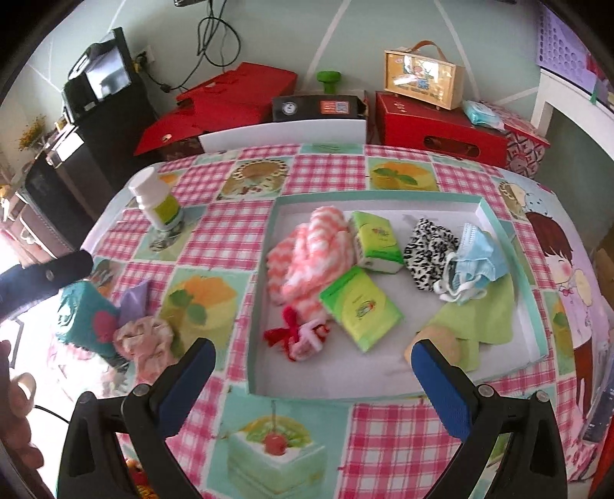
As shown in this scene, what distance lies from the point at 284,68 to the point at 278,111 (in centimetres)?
31.9

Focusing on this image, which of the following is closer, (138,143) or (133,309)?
(133,309)

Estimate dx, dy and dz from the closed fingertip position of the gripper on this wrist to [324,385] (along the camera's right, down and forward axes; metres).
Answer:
(0.011, 0.063, 0.058)

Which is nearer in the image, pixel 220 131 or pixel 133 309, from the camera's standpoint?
pixel 133 309

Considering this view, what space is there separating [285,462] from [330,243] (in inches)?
7.93

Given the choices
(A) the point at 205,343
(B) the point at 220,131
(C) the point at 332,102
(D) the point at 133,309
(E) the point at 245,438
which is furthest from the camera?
(B) the point at 220,131

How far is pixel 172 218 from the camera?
0.325 meters

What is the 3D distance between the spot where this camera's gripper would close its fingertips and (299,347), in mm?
59

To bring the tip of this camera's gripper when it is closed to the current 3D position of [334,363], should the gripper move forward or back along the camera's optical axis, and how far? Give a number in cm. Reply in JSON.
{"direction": "forward", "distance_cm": 6.8}

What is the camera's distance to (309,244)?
0.685 ft

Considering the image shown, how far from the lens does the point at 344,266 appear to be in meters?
0.210

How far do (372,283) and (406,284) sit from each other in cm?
5.3

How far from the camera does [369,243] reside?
0.719 feet

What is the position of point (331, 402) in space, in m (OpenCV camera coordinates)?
(0.017, 0.112, 0.179)

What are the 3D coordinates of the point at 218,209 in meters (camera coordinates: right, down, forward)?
(-0.147, -0.097, 0.343)

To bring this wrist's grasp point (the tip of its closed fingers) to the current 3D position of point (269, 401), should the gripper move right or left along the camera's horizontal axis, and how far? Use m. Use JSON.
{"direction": "left", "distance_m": 0.038}

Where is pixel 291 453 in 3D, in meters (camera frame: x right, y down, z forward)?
(-0.017, 0.155, 0.156)

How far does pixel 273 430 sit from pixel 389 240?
0.213 metres

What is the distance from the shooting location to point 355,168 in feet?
1.165

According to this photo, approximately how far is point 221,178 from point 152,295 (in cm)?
24.3

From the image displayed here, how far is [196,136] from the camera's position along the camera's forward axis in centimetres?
49.9

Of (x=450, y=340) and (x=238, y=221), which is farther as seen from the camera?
(x=238, y=221)

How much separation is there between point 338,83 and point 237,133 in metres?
0.377

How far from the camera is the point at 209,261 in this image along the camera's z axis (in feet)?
0.929

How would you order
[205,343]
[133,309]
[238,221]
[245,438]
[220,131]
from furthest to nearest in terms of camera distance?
[220,131] > [238,221] > [133,309] > [245,438] > [205,343]

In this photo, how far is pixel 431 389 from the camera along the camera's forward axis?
0.266 feet

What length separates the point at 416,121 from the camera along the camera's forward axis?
1.328 ft
